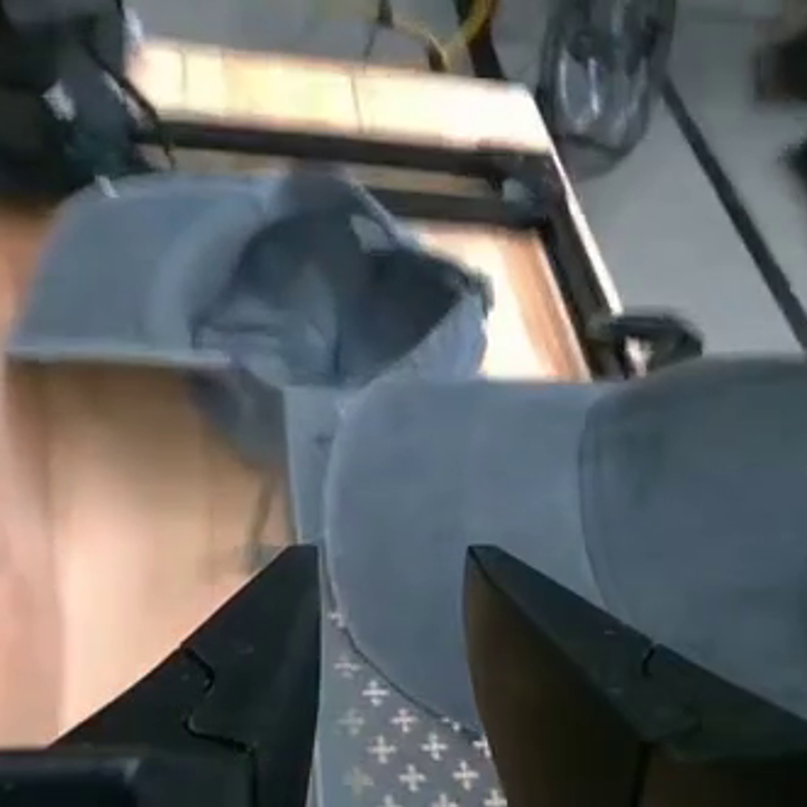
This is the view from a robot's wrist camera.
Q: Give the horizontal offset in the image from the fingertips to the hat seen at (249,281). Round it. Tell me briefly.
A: From here, 6 centimeters left.
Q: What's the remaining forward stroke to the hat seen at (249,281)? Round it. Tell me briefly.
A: The hat seen at (249,281): 40 centimeters.
